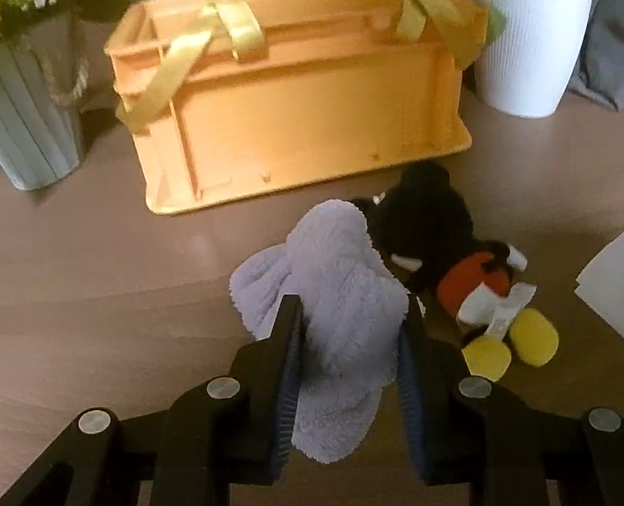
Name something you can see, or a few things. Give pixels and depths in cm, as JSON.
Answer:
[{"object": "black plush mouse", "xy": [445, 241], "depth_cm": 24.7}, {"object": "orange plastic crate", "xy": [297, 86], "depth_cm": 28.9}, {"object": "fluffy lavender cloth", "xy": [332, 276], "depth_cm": 11.6}]

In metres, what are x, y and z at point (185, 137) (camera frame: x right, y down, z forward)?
(-0.093, -0.081, 0.295)

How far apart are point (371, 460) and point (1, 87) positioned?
39.2 cm

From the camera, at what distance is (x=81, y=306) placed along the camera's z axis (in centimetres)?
27.3

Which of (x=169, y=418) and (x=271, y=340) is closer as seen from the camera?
(x=169, y=418)

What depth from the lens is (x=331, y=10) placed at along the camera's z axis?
0.40 meters

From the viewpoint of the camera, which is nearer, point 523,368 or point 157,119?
point 523,368

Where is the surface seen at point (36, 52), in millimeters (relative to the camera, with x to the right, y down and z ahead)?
(-244, -161, 287)

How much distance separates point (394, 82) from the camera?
309 mm

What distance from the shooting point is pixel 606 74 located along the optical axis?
439mm

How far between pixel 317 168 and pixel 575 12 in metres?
0.31

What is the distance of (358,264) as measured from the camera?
0.12 metres

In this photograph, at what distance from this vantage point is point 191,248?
31.0cm

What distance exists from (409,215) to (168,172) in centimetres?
18.0

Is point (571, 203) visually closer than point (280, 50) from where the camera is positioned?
No

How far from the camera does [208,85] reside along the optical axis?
0.27 metres

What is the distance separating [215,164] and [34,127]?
0.640 ft

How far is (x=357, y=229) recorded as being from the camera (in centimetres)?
13.0
